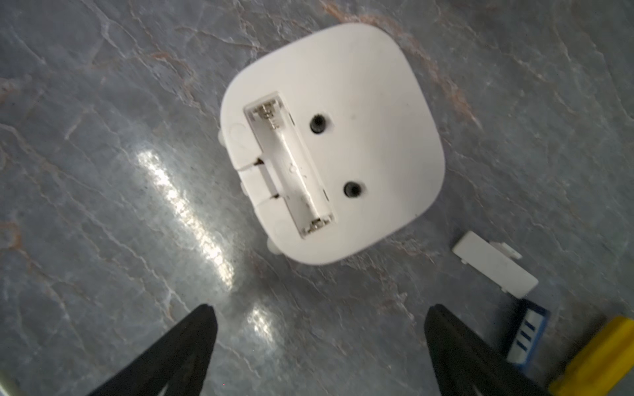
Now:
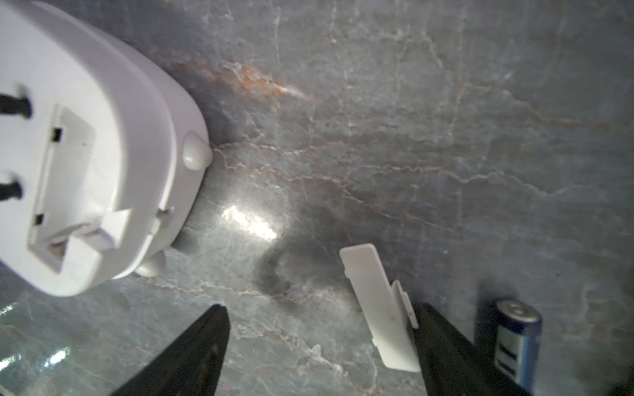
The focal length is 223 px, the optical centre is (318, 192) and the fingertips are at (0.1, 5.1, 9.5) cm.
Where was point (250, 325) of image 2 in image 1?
[360, 257]
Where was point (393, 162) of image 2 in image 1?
[507, 194]
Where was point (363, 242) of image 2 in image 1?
[471, 231]
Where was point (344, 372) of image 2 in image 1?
[413, 322]
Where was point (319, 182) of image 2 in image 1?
[465, 181]
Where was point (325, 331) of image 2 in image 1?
[416, 283]
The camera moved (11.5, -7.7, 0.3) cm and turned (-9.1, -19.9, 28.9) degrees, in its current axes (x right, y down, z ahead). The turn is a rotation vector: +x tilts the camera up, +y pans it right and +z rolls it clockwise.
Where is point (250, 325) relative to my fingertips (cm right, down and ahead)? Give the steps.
Same point in image 1: (360, 257)
Lens distortion: small
Without the rotation = (360, 257) rotated by (9.1, 19.9, -28.9) degrees = (466, 176)
Disparity in x = 466 − 250 = 216 px
Pixels from centre = 466 − 318 = 148 px
Depth = (focal length × move right − pixels from centre × move ahead) ÷ disparity = (223 × 11.5 − 148 × 0.3) ÷ 216 = (2564.5 − 44.4) ÷ 216 = 2520.1 ÷ 216 = 11.7 cm
Right of the camera ≈ -3.6 cm
Down from the camera ≈ 6.5 cm
Offset = (right, down, depth) − fingertips = (-3.6, 6.5, 11.7) − (0.1, 5.1, 9.5) = (-3.7, 1.4, 2.2) cm
Is that point where the fingertips would close? no
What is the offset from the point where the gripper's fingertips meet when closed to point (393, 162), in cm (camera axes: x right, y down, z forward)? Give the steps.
Same point in image 1: (507, 194)
Lens distortion: small
Without the rotation = (507, 194) rotated by (9.1, 19.9, -28.9) degrees = (671, -24)
Disparity in x = 671 − 393 = 278 px
Pixels from centre = 671 − 318 = 353 px
Depth = (focal length × move right − pixels from centre × move ahead) ÷ disparity = (223 × 11.5 − 353 × 0.3) ÷ 278 = (2564.5 − 105.9) ÷ 278 = 2458.6 ÷ 278 = 8.8 cm
Right of the camera = (x − centre x) × depth ÷ focal length = (393 − 318) × 8.8 ÷ 223 = 3.0 cm
Down from the camera = (y − centre y) × depth ÷ focal length = (162 − 192) × 8.8 ÷ 223 = -1.2 cm
Offset = (right, down, depth) − fingertips = (3.0, -1.2, 8.8) − (0.1, 5.1, 9.5) = (2.9, -6.3, -0.7) cm
Is that point where the fingertips would close? no
